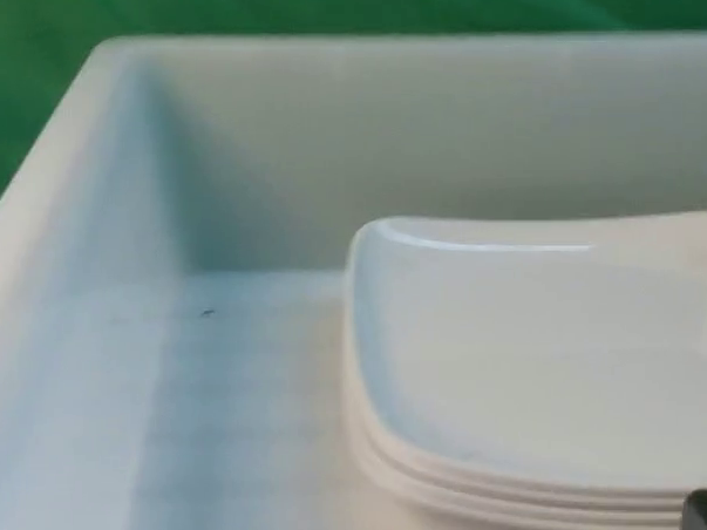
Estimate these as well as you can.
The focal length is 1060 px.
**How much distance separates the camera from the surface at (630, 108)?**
approximately 598 mm

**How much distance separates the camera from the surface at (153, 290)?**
approximately 511 mm

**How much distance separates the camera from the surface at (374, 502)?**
approximately 424 mm

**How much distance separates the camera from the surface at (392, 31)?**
approximately 606 mm

